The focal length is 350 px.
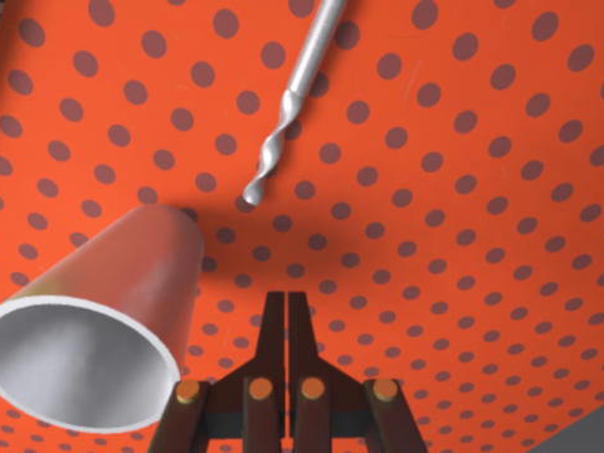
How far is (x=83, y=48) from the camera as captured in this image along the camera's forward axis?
144 mm

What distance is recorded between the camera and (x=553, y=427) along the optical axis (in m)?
0.279

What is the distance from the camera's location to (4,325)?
0.114 metres

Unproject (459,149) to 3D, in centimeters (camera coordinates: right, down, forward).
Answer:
(7.5, -3.7, 17.1)

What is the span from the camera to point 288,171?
17.4 centimetres

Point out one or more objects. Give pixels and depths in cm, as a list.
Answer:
- cup (96, 349): 15.1 cm

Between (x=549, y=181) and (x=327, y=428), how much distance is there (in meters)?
0.175

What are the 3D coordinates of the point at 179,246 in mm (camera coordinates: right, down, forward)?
(-55, 9, 155)

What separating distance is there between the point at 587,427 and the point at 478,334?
0.333m

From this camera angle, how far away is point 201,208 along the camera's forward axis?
18.1cm

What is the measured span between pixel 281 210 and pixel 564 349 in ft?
0.689

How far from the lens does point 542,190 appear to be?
0.601 feet

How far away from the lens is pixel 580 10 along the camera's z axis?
0.478 ft

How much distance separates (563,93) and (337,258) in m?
0.128

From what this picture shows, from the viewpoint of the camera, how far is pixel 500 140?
0.557 feet
